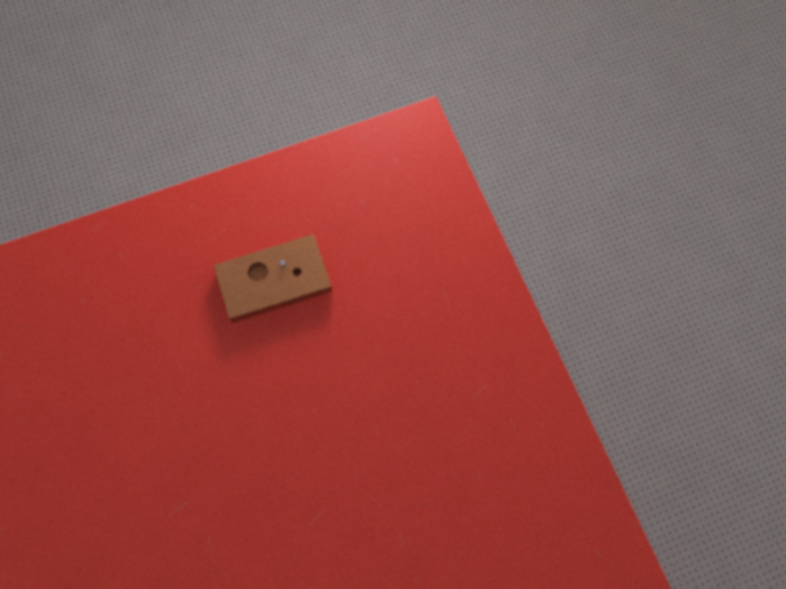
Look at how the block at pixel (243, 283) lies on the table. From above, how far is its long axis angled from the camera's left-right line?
19 degrees
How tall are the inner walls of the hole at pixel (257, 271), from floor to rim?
0.015 meters
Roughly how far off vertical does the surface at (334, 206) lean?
90 degrees
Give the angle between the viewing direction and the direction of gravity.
19 degrees
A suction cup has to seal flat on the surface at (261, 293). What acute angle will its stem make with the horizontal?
90 degrees
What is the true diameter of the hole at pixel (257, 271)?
0.025 meters
